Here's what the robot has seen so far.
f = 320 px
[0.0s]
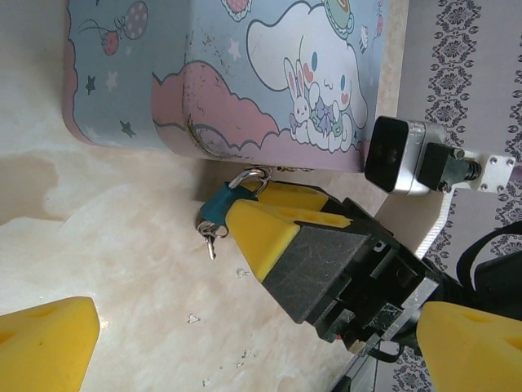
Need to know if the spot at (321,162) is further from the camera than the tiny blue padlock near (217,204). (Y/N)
N.
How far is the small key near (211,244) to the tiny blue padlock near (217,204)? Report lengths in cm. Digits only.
3.1
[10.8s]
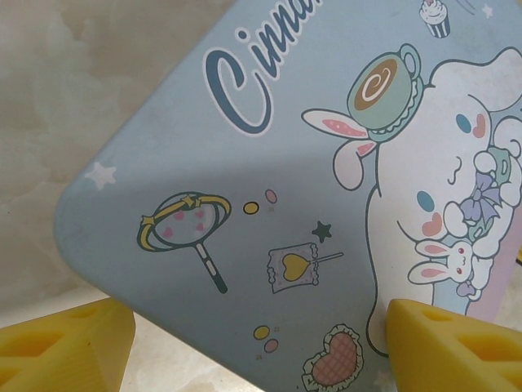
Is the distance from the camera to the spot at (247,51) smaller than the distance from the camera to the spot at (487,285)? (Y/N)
Y.
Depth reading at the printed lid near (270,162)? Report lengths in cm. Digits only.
8.1
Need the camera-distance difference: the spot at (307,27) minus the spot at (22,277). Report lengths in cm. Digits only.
-3.4
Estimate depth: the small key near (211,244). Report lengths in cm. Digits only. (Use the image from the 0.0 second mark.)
20.4
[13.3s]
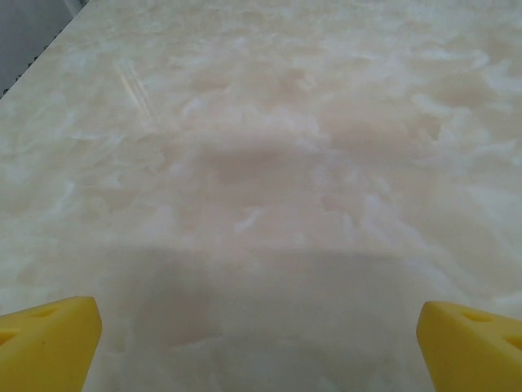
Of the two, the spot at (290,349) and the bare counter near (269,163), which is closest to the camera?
spot at (290,349)
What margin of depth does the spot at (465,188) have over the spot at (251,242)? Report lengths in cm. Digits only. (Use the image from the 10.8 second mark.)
3.0
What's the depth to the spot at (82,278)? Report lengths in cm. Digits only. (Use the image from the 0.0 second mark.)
14.2
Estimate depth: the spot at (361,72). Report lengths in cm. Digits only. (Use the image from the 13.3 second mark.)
22.6
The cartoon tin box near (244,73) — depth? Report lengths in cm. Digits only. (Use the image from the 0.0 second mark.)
10.3
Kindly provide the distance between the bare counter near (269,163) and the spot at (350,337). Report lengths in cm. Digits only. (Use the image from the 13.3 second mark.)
10.1
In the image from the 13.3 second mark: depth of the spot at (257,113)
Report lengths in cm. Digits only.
21.5
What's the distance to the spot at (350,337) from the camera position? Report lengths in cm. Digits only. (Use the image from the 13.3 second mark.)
12.9
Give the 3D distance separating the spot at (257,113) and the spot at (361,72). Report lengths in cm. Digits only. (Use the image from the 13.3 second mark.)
8.0
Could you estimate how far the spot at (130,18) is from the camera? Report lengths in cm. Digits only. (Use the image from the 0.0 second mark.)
10.0
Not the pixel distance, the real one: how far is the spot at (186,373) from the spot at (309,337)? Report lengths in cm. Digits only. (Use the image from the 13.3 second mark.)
5.2
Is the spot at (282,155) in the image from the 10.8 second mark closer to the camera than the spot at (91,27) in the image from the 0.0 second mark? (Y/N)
Y.
